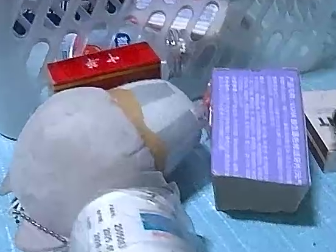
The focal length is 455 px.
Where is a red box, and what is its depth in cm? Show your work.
Location: (103, 63)
Edge pixels: (52, 81), (158, 57)
Size in pixels = √((158 − 52)² + (81 − 57)²) = 109 px
Physical size ≈ 5.3 cm
Depth = focal length × physical size / size in pixels = 455 × 5.3 / 109 = 22.1 cm
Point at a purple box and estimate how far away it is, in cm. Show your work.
Location: (258, 126)
Edge pixels: (260, 69), (260, 213)
Size in pixels = 213 − 69 = 144 px
Physical size ≈ 6.0 cm
Depth = focal length × physical size / size in pixels = 455 × 6.0 / 144 = 19.0 cm
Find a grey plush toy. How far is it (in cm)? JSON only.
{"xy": [90, 139], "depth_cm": 16.5}
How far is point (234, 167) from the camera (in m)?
0.167
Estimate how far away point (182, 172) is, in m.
0.216
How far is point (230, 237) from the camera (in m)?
0.187
